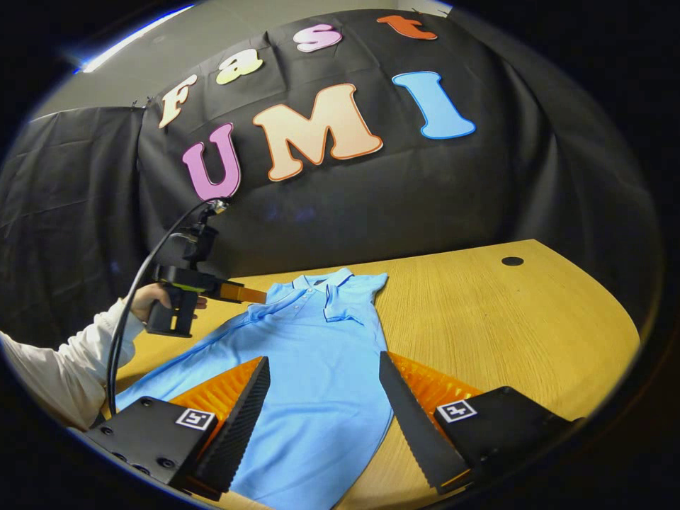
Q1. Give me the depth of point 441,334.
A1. 285 mm.

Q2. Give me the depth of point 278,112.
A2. 580 mm.

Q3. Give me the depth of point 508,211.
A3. 523 mm.

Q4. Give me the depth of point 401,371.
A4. 114 mm.

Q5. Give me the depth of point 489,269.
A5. 428 mm.

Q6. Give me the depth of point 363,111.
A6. 541 mm.

